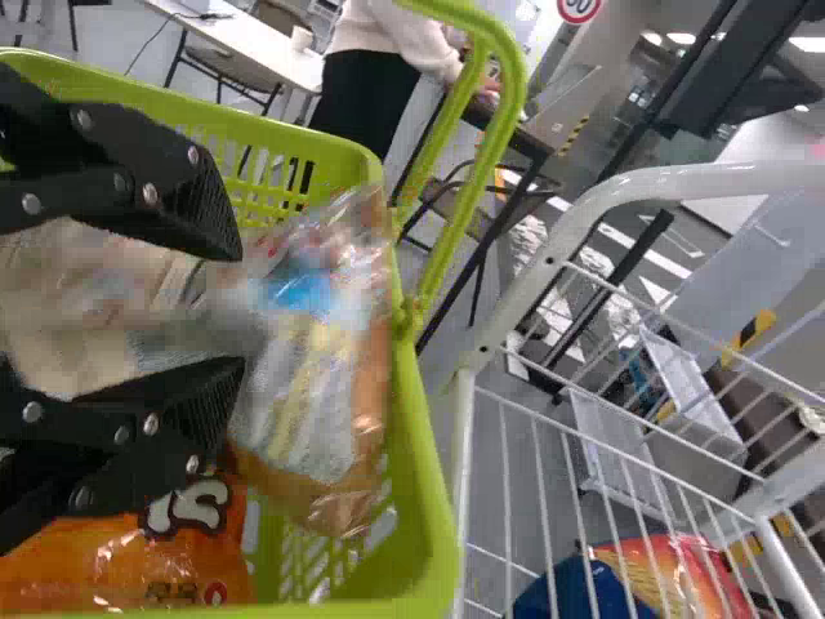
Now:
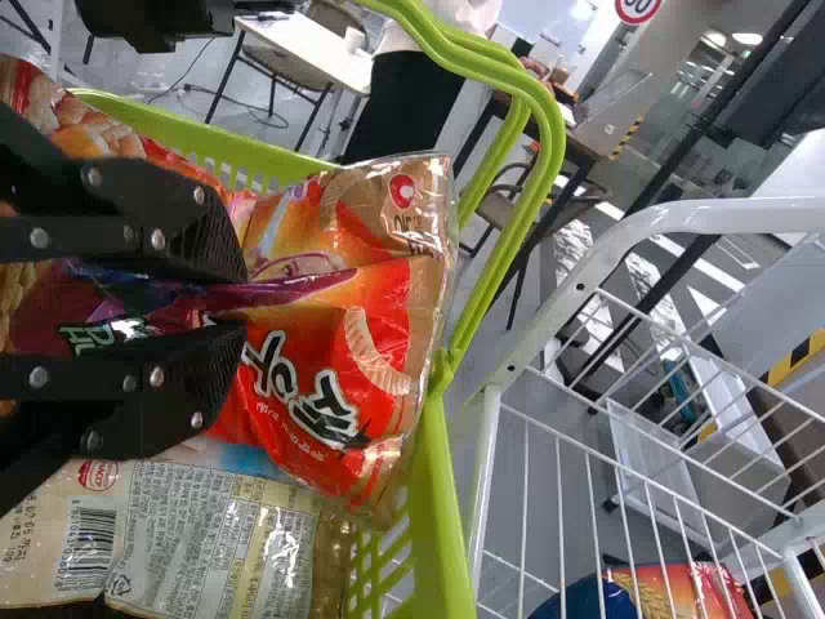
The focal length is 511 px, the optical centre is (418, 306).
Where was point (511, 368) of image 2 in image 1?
[483, 349]
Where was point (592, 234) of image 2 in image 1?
[546, 228]
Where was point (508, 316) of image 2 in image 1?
[470, 313]
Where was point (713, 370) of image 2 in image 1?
[669, 354]
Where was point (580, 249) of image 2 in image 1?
[536, 244]
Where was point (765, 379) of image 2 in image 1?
[718, 358]
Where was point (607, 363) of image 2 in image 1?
[568, 353]
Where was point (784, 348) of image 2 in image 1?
[733, 329]
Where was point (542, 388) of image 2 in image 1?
[505, 383]
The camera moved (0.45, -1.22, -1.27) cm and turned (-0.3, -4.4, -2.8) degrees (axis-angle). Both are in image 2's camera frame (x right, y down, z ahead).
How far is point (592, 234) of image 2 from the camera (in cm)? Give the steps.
Same point in image 1: (546, 228)
Lens distortion: small
Corrected for the turn = (546, 228) rotated by (0.3, 4.4, 2.8) degrees = (593, 231)
Parallax in y = 231 − 234 = -3 px, too small to triangulate
Depth by eye ≈ 428.8 cm
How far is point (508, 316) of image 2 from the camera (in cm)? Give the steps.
Same point in image 1: (470, 313)
Lens distortion: small
Corrected for the turn = (470, 313) rotated by (0.3, 4.4, 2.8) degrees = (510, 314)
Parallax in x = 510 − 508 = 2 px, too small to triangulate
Depth by eye ≈ 251.8 cm
